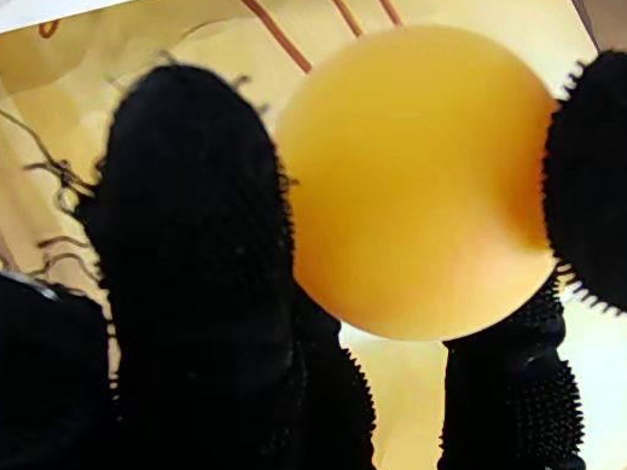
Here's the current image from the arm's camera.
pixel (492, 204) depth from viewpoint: 9.0 cm.
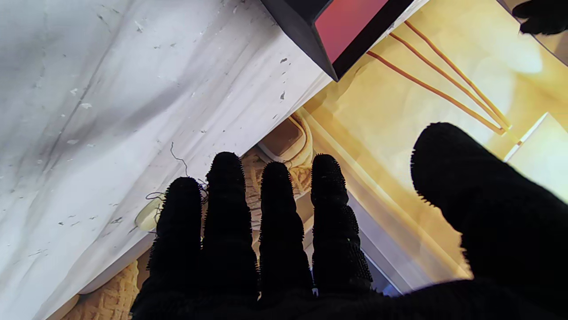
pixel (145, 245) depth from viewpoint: 51.2 cm.
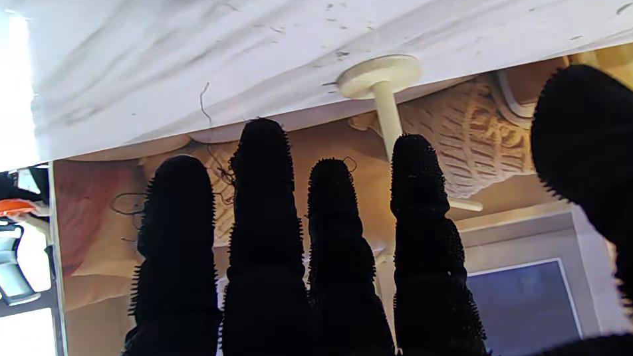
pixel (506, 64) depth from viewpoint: 42.0 cm.
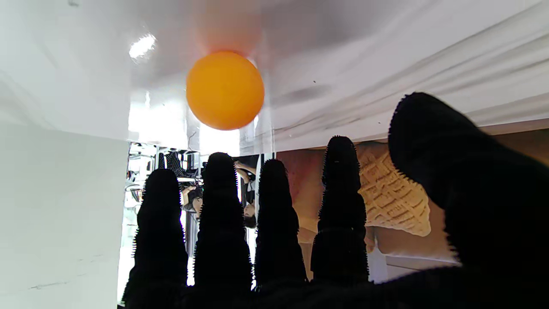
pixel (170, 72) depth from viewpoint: 14.1 cm.
